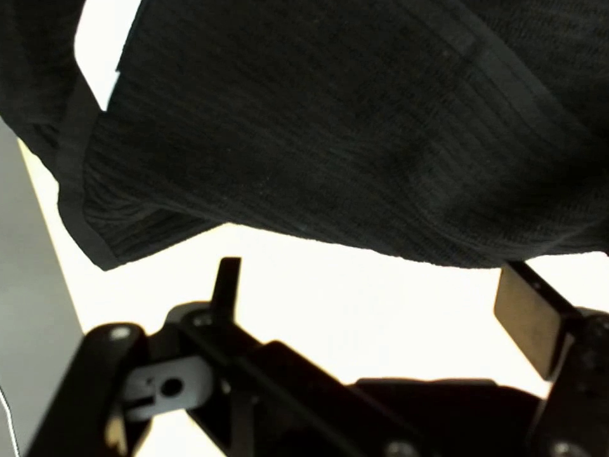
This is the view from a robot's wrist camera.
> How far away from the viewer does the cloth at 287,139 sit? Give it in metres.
0.208
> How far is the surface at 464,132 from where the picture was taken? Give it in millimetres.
196
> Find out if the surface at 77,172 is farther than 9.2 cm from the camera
yes
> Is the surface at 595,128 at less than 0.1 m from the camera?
no
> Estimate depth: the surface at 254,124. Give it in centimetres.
20.6
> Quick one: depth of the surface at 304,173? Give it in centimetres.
21.5
